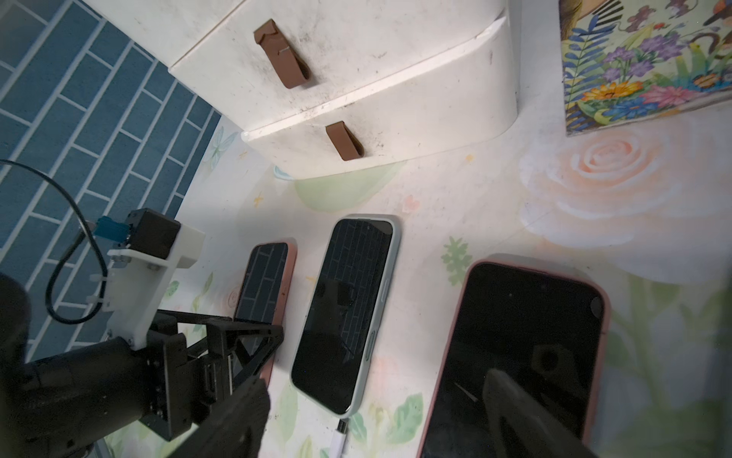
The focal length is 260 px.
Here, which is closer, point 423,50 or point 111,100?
point 423,50

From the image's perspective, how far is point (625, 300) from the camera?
13.7 centimetres

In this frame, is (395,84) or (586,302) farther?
(395,84)

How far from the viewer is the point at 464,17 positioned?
141mm

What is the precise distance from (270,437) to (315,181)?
0.812 ft

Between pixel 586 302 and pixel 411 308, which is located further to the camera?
pixel 411 308

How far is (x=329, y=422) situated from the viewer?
0.665 feet

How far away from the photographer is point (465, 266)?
18.8 cm

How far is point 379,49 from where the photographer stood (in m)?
0.16

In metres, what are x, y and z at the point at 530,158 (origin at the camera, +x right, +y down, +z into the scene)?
(0.118, -0.054, 0.189)

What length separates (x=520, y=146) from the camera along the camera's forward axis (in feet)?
0.64

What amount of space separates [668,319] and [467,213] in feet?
0.38

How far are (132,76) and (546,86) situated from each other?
0.69 metres

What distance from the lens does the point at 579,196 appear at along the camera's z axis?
16.5cm

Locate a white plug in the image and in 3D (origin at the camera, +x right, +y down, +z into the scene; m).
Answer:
[342, 432], at (-0.020, 0.136, 0.193)

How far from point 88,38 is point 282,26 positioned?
1.824 feet

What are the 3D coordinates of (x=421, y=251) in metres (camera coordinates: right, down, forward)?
(0.042, 0.011, 0.211)

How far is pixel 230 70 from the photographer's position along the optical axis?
0.20m
